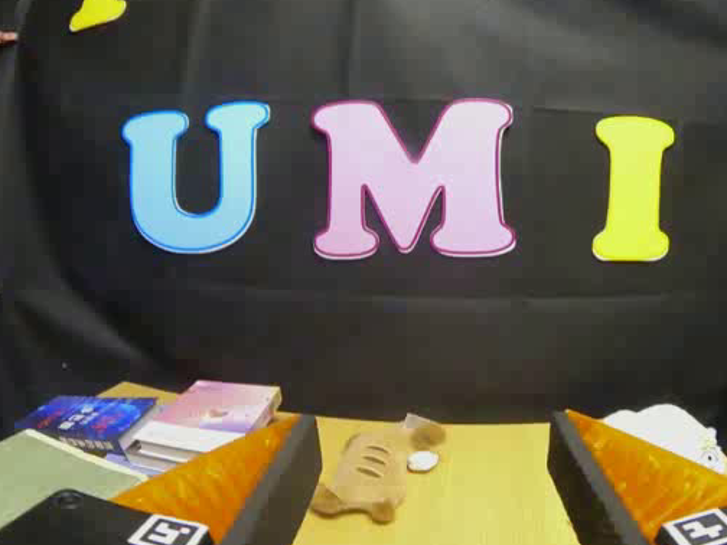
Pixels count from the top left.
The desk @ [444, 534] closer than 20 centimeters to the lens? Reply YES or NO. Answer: NO
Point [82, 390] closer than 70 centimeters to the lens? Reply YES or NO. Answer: NO
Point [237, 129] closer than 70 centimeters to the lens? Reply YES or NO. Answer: NO
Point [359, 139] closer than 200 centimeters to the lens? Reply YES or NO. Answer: YES
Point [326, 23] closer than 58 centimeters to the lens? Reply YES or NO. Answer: NO
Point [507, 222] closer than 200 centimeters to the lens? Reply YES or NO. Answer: YES
